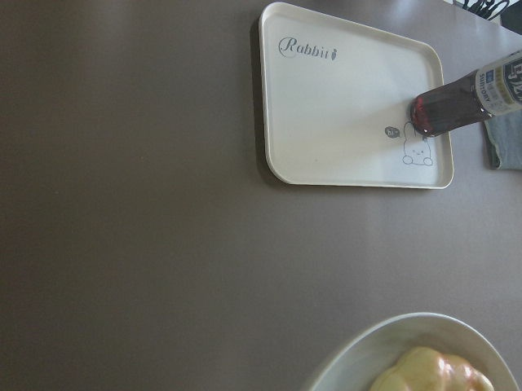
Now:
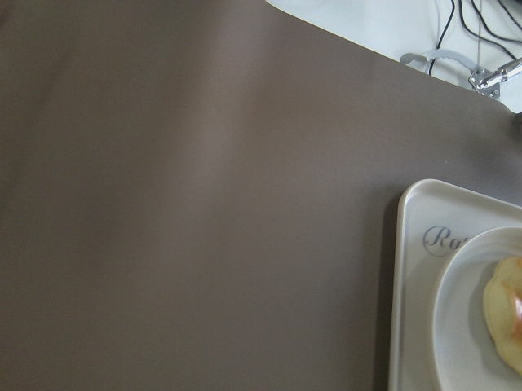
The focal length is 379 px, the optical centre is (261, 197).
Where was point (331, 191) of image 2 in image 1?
[212, 21]
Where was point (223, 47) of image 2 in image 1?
out of view
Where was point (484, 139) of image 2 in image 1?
out of view
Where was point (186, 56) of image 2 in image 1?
out of view
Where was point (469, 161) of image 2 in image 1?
out of view
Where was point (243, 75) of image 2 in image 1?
out of view
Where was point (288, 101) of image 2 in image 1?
out of view
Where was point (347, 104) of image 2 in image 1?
out of view
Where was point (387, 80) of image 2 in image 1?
out of view
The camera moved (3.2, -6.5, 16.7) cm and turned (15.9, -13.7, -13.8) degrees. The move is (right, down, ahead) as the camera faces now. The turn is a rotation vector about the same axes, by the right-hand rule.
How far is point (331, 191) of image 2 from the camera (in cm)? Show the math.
In image 1: (212, 21)
Lens distortion: small
Corrected for the turn = (212, 21) rotated by (-15.9, 13.7, 13.8) degrees = (331, 140)
Disparity in y = 140 - 191 = -51 px
Pixels from centre = 140 - 197 = -57 px
Depth = (focal length * move down - pixels from centre * move ahead) / disparity = (379 * (-6.5) - (-57) * 16.7) / (-51) = (-2463.5 - (-951.9)) / (-51) = -1511.6 / (-51) = 29.6 cm
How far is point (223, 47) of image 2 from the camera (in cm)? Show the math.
In image 1: out of view, so can't triangulate
Depth by eye ≈ 30.4 cm
